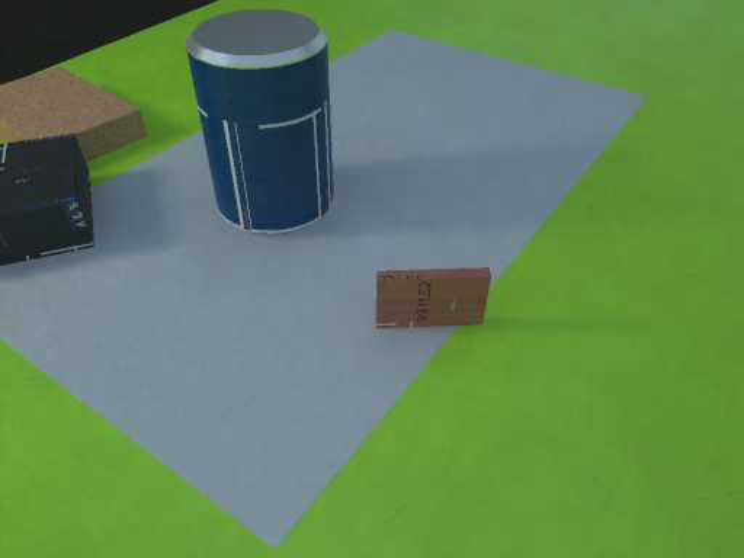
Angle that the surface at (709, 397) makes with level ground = 0°
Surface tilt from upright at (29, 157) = 90°
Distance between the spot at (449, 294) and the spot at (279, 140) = 0.122 m
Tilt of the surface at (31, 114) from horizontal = 0°
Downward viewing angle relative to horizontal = 42°
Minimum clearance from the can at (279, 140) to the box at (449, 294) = 0.085 m
